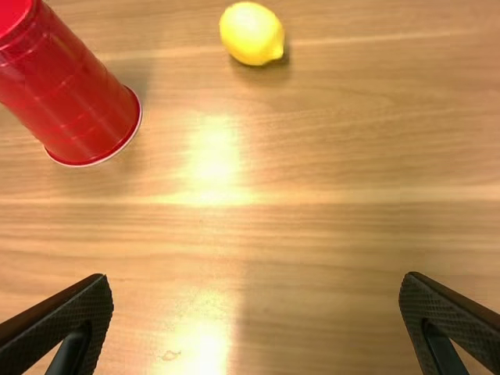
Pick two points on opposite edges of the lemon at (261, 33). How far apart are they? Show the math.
Actual size ~ 5.8 cm
Edge pixels: (219, 33), (284, 33)
Apparent size = 284 - 219 = 65 px
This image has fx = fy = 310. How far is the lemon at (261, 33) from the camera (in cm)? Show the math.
Depth = focal length * actual size / apparent size = 310 * 5.8 / 65 = 27.7 cm
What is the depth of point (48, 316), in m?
0.06
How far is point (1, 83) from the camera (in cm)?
19.1
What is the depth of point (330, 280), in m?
0.21
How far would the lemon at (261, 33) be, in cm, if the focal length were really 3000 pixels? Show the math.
Depth = focal length * actual size / apparent size = 3000 * 5.8 / 65 = 267.7 cm
